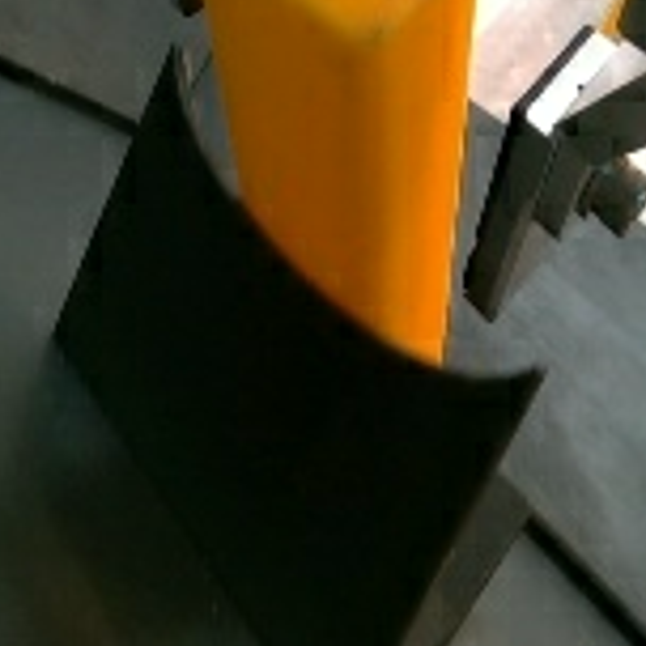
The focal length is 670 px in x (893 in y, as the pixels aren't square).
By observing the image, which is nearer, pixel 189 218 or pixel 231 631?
pixel 231 631

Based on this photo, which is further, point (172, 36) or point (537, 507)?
point (172, 36)

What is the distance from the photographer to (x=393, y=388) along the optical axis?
14.7cm

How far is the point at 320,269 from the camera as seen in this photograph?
15.2cm

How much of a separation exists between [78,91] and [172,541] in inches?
12.17

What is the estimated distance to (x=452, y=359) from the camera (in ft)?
1.287

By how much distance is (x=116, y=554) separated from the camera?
147 millimetres

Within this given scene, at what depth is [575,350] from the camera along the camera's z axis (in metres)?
0.399

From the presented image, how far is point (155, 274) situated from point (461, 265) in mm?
278

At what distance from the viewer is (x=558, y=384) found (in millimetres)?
387

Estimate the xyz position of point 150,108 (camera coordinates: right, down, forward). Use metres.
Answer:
(-0.049, -0.046, 0.185)

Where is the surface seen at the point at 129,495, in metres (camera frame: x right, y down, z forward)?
(-0.048, 0.032, 0.166)

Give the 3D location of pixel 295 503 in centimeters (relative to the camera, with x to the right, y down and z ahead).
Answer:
(-0.7, 3.1, 15.7)

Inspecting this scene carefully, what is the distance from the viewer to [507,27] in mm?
612

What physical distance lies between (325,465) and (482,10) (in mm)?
556

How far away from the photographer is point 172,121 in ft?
0.594

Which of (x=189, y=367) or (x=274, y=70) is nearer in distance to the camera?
(x=274, y=70)

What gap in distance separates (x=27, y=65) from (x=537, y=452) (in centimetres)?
33.1

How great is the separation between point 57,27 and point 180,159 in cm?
26.9

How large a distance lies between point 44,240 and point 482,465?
176mm

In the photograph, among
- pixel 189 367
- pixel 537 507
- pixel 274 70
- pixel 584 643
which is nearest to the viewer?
pixel 274 70

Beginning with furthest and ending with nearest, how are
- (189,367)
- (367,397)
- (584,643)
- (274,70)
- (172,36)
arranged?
1. (172,36)
2. (584,643)
3. (189,367)
4. (367,397)
5. (274,70)

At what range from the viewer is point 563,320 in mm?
409
